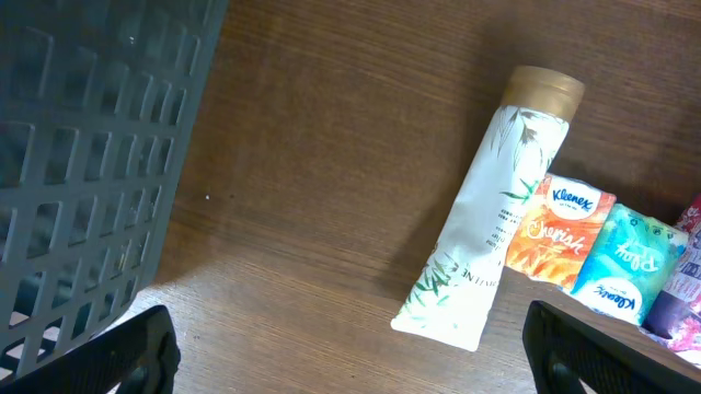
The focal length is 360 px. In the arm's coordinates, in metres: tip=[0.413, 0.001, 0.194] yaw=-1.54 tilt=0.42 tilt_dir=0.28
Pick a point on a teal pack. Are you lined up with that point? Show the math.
Teal pack: at (639, 247)
Where the gripper would land: (376, 226)
Gap right in the image ≈ 0.184 m
Gap up in the image ≈ -0.006 m
Image right, in the arm's axes = (cos(yaw), sin(yaw)) = (cos(-1.54), sin(-1.54)) = (0.031, -1.000)
Image up, in the arm's axes = (-sin(yaw), cos(yaw)) = (1.000, 0.031)
Move = gap right × image right + gap up × image up = 0.184 × (0.031, -1.000) + (-0.006) × (1.000, 0.031) = (0.000, -0.184) m
New position = tip + move = (0.413, 0.001) + (0.000, -0.184) = (0.413, -0.183) m
Length of the move = √(0.000² + (-0.184)²) = 0.184 m
Lined up (within 0.02 m)? 0.184 ≥ 0.02, so no
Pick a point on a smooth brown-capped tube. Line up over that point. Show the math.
Smooth brown-capped tube: at (543, 91)
Where the gripper would land: (376, 226)
Gap right in the image ≈ 0.110 m
Gap up in the image ≈ 0.098 m
Image right, in the arm's axes = (cos(yaw), sin(yaw)) = (cos(-1.54), sin(-1.54)) = (0.031, -1.000)
Image up, in the arm's axes = (-sin(yaw), cos(yaw)) = (1.000, 0.031)
Move = gap right × image right + gap up × image up = 0.110 × (0.031, -1.000) + 0.098 × (1.000, 0.031) = (0.101, -0.107) m
New position = tip + move = (0.413, 0.001) + (0.101, -0.107) = (0.514, -0.106) m
Length of the move = √(0.101² + (-0.107)²) = 0.147 m
Already lined up (within 0.02 m)? 0.147 ≥ 0.02, so no
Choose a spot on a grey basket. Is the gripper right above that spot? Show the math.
Grey basket: at (105, 60)
Where the gripper would land: (376, 226)
Gap right in the image ≈ -0.128 m
Gap up in the image ≈ 0.095 m
Image right, in the arm's axes = (cos(yaw), sin(yaw)) = (cos(-1.54), sin(-1.54)) = (0.031, -1.000)
Image up, in the arm's axes = (-sin(yaw), cos(yaw)) = (1.000, 0.031)
Move = gap right × image right + gap up × image up = -0.128 × (0.031, -1.000) + 0.095 × (1.000, 0.031) = (0.091, 0.131) m
New position = tip + move = (0.413, 0.001) + (0.091, 0.131) = (0.504, 0.132) m
Length of the move = √(0.091² + 0.131²) = 0.160 m
Lined up (within 0.02 m)? 0.160 ≥ 0.02, so no
